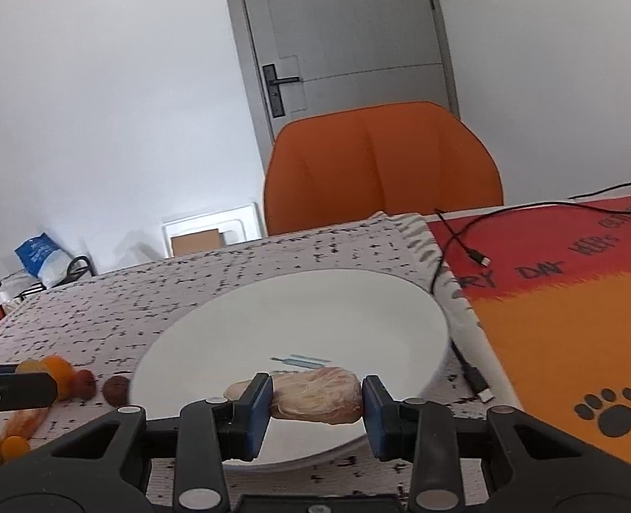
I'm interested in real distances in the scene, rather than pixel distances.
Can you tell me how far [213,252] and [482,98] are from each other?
1259 mm

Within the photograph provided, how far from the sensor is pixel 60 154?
170.9 centimetres

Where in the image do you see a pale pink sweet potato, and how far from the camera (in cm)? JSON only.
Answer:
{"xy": [316, 401], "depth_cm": 12.3}

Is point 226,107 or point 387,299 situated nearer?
point 387,299

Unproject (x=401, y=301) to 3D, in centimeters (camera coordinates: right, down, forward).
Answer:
(6.1, 3.2, 28.1)

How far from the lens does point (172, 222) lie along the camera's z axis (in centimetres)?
183.1

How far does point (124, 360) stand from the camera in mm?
335

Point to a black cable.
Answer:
(462, 362)

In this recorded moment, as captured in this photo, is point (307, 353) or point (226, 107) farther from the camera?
point (226, 107)

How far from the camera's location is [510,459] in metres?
0.062

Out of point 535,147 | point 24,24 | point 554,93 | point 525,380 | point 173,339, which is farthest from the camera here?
point 24,24

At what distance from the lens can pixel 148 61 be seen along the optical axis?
157.0 cm

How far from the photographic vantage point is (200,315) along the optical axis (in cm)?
31.7

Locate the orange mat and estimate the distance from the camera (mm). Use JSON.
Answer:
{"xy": [579, 340], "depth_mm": 246}

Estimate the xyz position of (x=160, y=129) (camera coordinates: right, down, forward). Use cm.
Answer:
(-70.4, -58.7, 169.0)

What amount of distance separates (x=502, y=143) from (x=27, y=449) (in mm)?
1485

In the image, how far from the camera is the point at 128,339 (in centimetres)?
36.5

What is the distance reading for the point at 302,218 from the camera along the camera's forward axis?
2.497ft

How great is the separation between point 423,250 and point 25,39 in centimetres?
224.0

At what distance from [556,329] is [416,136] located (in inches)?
24.48
